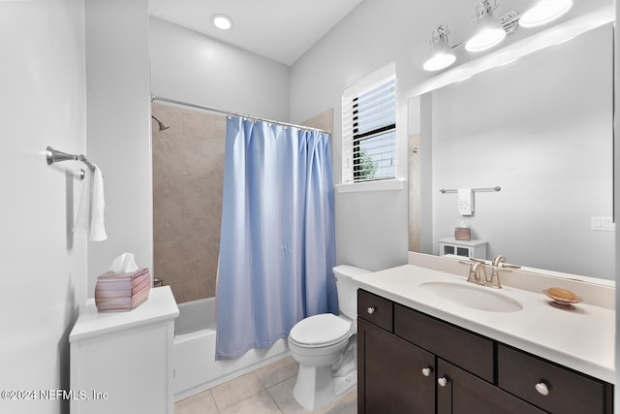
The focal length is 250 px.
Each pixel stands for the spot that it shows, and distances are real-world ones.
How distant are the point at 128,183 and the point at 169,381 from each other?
1105 mm

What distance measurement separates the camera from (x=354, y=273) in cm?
190

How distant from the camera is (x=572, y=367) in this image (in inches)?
25.9

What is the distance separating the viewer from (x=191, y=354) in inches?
65.4

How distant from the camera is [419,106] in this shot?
1578mm

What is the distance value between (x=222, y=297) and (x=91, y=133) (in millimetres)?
1285

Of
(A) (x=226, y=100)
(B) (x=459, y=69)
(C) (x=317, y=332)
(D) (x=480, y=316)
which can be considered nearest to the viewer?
(D) (x=480, y=316)

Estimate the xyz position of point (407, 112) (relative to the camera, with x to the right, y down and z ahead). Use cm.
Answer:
(65, -63, 166)

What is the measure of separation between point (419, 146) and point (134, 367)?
6.13 feet

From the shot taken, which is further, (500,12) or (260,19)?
(260,19)

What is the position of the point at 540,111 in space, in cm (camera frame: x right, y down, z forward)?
(100, -42, 108)

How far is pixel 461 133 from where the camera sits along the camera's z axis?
1.37 meters

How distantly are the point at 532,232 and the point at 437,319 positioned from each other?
0.63 meters

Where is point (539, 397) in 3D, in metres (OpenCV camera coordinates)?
(0.66, 0.54, 0.71)

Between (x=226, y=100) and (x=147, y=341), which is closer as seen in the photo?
(x=147, y=341)

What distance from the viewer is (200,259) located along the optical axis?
2438 mm

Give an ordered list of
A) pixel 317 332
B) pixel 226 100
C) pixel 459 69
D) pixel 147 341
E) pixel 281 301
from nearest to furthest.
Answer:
pixel 147 341
pixel 459 69
pixel 317 332
pixel 281 301
pixel 226 100

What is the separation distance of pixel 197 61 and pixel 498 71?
2.39m

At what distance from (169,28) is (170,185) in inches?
54.6

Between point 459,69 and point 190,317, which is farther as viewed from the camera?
point 190,317

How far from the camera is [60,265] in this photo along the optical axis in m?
0.93

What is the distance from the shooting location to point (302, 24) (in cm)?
222

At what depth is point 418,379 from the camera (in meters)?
1.02
